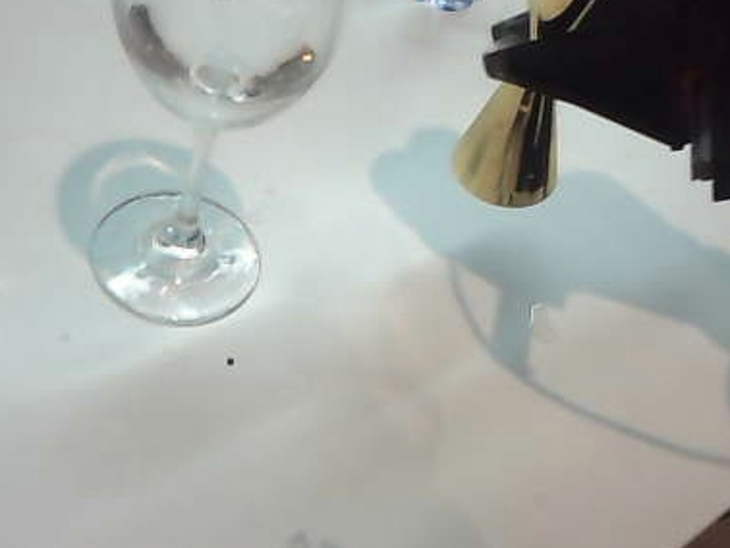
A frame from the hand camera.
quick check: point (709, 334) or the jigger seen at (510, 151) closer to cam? the jigger seen at (510, 151)
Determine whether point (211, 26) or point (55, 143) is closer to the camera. It looks like point (211, 26) is nearer.
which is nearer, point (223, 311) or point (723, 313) Pretty sure it's point (223, 311).
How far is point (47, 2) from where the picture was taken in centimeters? Roughly 47.6 cm from the viewpoint.
